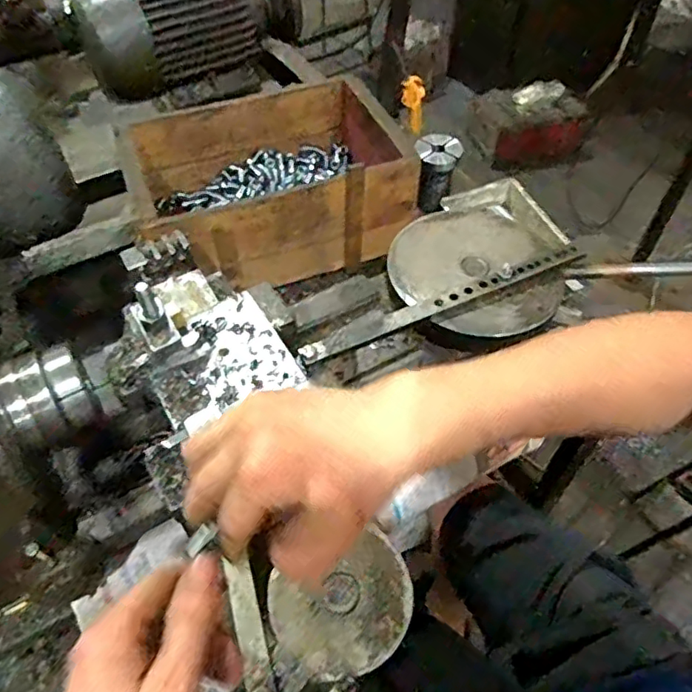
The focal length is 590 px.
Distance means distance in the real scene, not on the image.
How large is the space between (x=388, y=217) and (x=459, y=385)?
1.631 ft

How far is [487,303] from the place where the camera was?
0.60 m

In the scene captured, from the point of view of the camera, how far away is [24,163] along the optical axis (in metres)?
0.61

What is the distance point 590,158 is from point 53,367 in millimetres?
2209

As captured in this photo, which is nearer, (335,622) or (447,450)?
(447,450)

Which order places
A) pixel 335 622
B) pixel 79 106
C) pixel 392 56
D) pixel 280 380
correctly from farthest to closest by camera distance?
pixel 392 56 > pixel 79 106 > pixel 280 380 > pixel 335 622

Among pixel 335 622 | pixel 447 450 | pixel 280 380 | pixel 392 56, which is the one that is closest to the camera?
pixel 447 450

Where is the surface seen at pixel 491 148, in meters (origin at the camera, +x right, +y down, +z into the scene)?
(0.542, -0.735, 2.178)

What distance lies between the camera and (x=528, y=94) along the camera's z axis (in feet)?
7.00

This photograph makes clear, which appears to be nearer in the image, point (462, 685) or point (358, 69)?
point (462, 685)

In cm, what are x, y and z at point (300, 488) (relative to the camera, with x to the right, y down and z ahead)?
(-2.0, 6.2, 25.7)

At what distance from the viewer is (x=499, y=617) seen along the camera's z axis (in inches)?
23.32

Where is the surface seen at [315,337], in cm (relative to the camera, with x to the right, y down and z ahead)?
(-3.3, -0.9, 63.2)

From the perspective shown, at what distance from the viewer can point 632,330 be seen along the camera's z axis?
33.7 centimetres

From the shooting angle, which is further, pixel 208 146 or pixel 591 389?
pixel 208 146

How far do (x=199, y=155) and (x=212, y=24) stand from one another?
247 mm

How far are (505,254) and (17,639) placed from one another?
0.62 m

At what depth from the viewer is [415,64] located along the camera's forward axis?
98.14 inches

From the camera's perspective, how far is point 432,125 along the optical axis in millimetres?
2128

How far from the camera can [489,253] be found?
0.65 metres

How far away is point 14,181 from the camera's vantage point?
0.61m

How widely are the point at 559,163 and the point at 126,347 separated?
208.8cm

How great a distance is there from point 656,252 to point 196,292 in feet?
5.63
